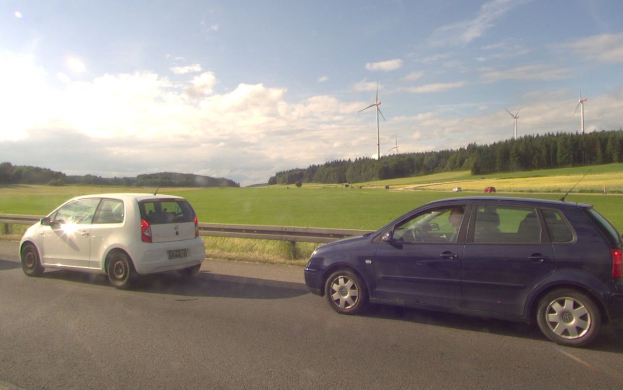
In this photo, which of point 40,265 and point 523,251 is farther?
point 40,265

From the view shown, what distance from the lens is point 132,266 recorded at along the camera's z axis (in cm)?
726

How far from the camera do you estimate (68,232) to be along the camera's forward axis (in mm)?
8012

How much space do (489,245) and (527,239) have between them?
0.44 metres

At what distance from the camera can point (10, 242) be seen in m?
14.0

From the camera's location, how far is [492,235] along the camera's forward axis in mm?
5689

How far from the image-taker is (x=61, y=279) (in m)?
8.15

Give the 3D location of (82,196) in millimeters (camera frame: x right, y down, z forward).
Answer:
(-3974, 26, 8132)

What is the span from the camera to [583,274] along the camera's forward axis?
4551 millimetres

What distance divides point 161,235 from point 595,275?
5999 mm

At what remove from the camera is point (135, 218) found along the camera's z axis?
7.39 m

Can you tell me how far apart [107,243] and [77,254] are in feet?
2.49

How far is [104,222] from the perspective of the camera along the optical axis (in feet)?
25.3

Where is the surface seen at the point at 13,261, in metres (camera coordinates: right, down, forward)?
(-6.55, 1.41, 10.35)

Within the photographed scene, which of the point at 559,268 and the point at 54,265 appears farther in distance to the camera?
the point at 54,265

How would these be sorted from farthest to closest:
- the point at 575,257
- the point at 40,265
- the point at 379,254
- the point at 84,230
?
the point at 40,265 → the point at 84,230 → the point at 379,254 → the point at 575,257

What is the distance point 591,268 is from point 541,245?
47cm

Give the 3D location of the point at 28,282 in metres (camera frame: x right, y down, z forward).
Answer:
(-4.80, 1.41, 7.98)

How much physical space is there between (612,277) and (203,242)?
20.4ft

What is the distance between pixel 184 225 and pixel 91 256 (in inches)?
60.7

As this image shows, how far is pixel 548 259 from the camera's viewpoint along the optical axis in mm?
4677

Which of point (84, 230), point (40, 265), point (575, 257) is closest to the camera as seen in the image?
point (575, 257)
